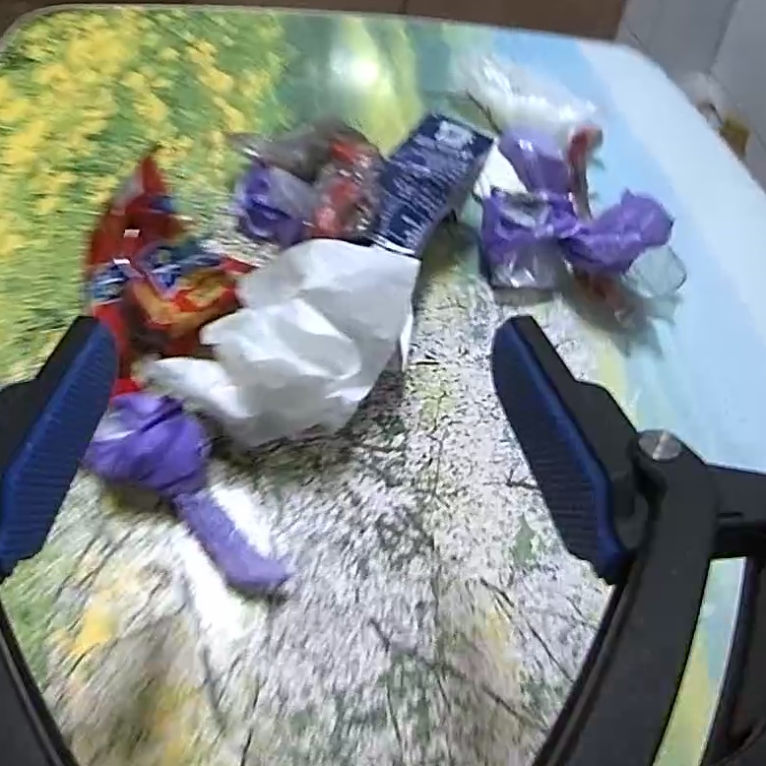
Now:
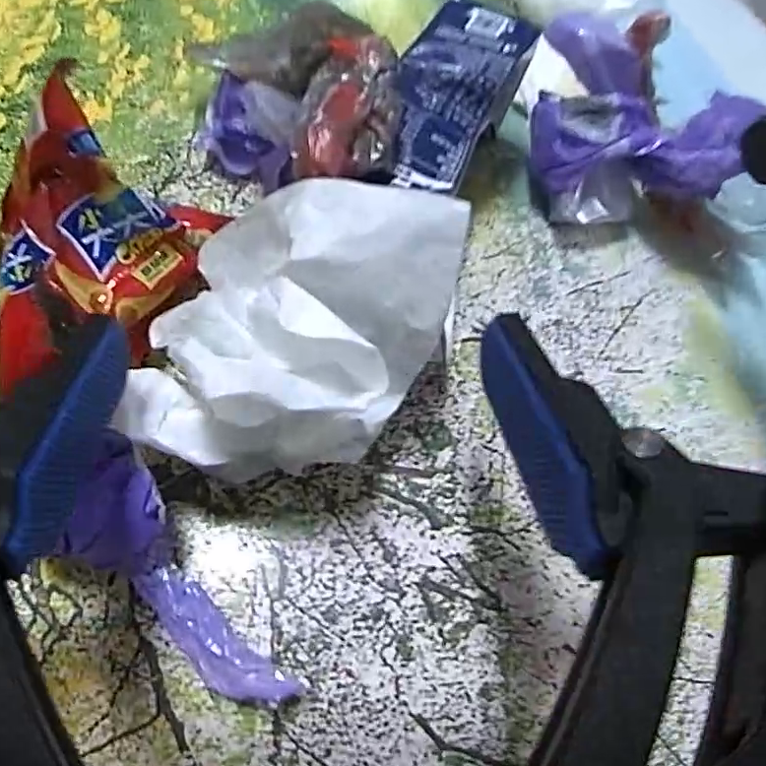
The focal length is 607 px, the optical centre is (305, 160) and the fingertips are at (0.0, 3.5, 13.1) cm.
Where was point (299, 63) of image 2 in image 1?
[312, 158]
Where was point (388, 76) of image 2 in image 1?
[375, 174]
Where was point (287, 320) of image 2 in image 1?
[300, 323]
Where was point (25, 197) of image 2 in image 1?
[113, 238]
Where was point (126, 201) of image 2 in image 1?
[189, 246]
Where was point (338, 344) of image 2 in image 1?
[331, 340]
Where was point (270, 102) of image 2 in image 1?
[288, 185]
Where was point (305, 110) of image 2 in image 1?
[315, 193]
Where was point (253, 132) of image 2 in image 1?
[274, 205]
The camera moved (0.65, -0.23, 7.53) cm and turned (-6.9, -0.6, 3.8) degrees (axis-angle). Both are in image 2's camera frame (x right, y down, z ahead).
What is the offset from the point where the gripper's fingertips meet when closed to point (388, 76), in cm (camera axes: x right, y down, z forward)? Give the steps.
In image 1: (375, 174)
Lens distortion: too large to triangulate
Estimated depth: about 17.0 cm
Right of the camera = (x - centre x) * depth / focal length = (388 - 305) * 17.0 / 607 = 2.3 cm
Down from the camera = (y - centre y) * depth / focal length = (76 - 160) * 17.0 / 607 = -2.4 cm
Offset = (right, down, depth) - fingertips = (2.3, -2.4, 17.0) - (0.0, 3.5, 13.1) = (2.3, -5.9, 3.9) cm
Between the fingers? no
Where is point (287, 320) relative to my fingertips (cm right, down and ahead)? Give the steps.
In image 1: (300, 323)
Lens distortion: small
With the camera's turn undone = (300, 323) rotated by (6.9, 0.6, -3.8) degrees = (315, 247)
Shift in y = 247 - 320 = -73 px
Pixels from centre = 247 - 160 = 87 px
Depth = (focal length * move down - pixels from centre * move ahead) / shift = (607 * (-0.23) - 87 * 7.53) / (-73) = (-139.61 - 655.11) / (-73) = -794.72 / (-73) = 10.9 cm
Right of the camera = (x - centre x) * depth / focal length = (287 - 305) * 10.9 / 607 = -0.3 cm
Down from the camera = (y - centre y) * depth / focal length = (320 - 160) * 10.9 / 607 = 2.9 cm
Offset = (right, down, depth) - fingertips = (-0.3, 2.9, 10.9) - (0.0, 3.5, 13.1) = (-0.3, -0.6, -2.2) cm
Between the fingers? maybe
